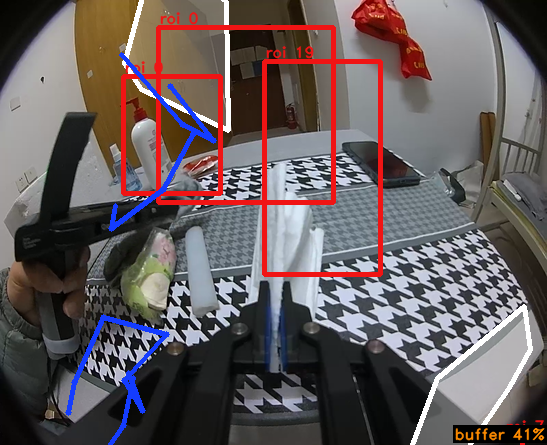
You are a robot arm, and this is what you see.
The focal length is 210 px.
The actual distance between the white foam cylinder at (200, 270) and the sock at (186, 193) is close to 0.09 metres.
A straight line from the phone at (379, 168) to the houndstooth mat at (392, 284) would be 0.19 metres long.
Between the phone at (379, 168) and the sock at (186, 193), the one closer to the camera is the sock.
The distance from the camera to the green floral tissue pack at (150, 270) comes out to 0.16 metres.
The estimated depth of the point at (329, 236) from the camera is 0.20 metres.
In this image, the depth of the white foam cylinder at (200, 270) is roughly 0.18 metres.
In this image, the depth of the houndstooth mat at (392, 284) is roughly 0.15 metres.
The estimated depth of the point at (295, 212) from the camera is 0.14 metres.
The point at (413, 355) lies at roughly 0.10 metres from the camera.
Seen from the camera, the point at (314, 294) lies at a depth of 0.15 metres.
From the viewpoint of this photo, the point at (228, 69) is 2.75 metres away.
